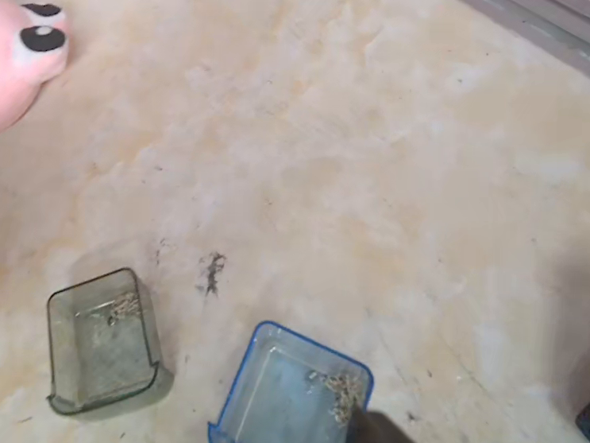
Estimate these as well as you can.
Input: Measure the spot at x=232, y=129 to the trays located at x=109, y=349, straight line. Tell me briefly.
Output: My estimate is 137 millimetres.
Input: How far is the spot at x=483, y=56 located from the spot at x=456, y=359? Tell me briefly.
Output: I get 153 millimetres.
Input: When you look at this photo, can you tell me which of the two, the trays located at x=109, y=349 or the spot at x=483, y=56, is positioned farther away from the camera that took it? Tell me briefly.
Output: The spot at x=483, y=56 is further away.
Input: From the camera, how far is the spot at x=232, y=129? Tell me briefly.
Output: Close to 321 millimetres.
